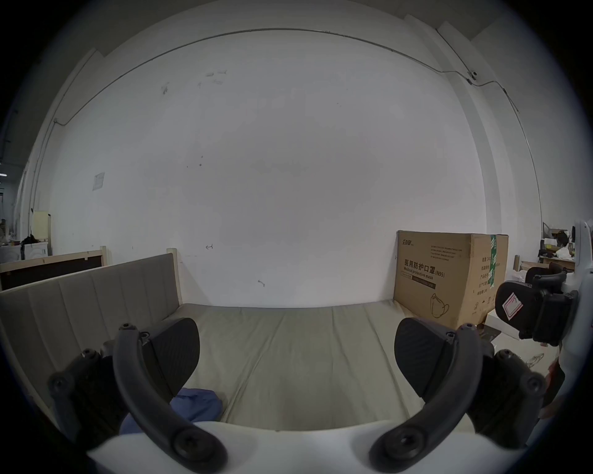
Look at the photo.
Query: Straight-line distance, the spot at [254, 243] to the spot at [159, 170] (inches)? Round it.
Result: 36in.
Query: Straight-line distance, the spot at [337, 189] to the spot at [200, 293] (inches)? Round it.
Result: 45in.
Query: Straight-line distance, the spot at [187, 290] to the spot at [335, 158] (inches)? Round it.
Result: 53in.
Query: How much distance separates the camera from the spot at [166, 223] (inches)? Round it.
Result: 39in.
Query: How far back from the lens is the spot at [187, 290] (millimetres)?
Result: 1024mm.
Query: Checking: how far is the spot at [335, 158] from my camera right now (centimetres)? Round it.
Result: 105cm.
